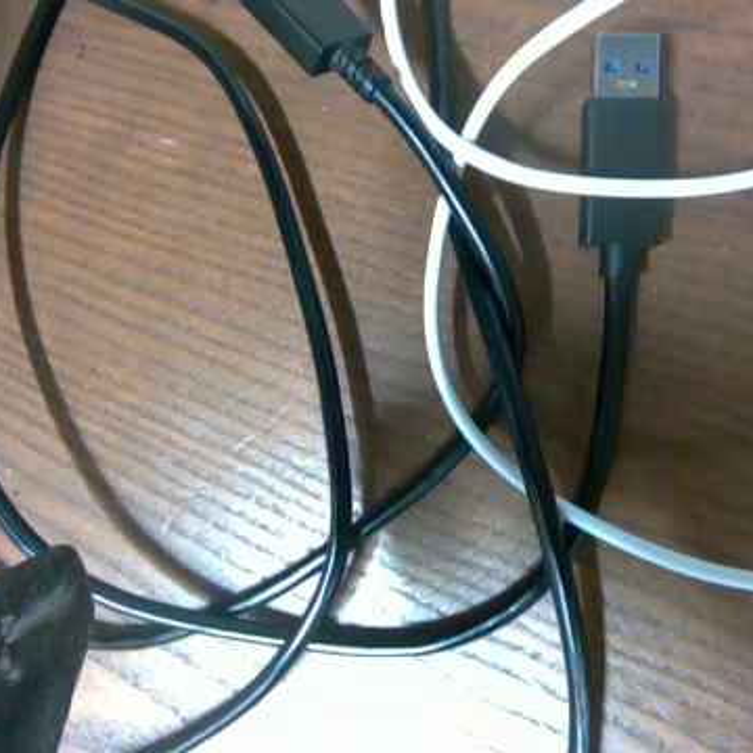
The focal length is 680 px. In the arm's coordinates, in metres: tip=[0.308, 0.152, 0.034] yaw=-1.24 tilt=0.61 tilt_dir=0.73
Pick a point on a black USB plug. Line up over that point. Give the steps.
Black USB plug: pixel (628, 105)
Spot straight below the gripper: (474, 573)
Offset right in the picture: about 0.032 m
Offset up in the picture: about 0.088 m
Picture right, in the arm's axes = (cos(yaw), sin(yaw)) = (cos(-1.24), sin(-1.24)) = (0.325, -0.946)
Picture up, in the arm's axes = (-sin(yaw), cos(yaw)) = (0.946, 0.325)
Move = offset right * picture right + offset up * picture up = 0.032 * (0.325, -0.946) + 0.088 * (0.946, 0.325) = (0.094, -0.002) m
Target = tip + move = (0.308, 0.152) + (0.094, -0.002) = (0.402, 0.150) m
Length of the move = sqrt(0.094^2 + (-0.002)^2) = 0.094 m
Lined up before moving (within 0.02 m)? 0.094 >= 0.02, so no
